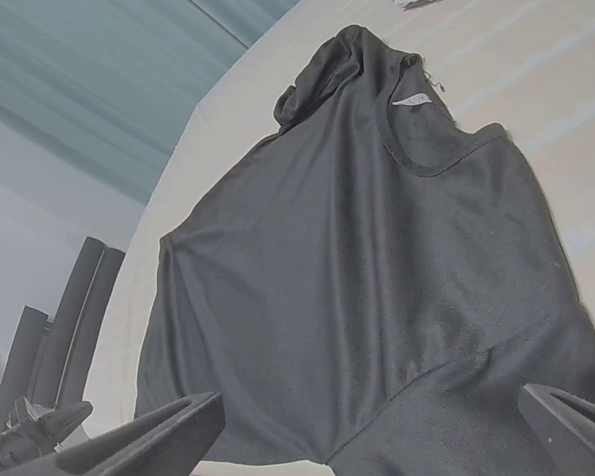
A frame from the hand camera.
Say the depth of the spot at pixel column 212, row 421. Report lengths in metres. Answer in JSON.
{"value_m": 0.092}

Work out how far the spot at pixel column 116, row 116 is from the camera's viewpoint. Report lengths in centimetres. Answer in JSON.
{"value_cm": 196.9}

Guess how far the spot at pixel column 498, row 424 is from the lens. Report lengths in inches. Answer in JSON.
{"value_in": 5.0}

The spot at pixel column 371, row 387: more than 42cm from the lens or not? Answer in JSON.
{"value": false}

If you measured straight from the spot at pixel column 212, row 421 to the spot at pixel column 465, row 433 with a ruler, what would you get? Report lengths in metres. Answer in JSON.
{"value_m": 0.127}

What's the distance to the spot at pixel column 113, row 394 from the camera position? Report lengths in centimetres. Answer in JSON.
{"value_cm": 59.4}

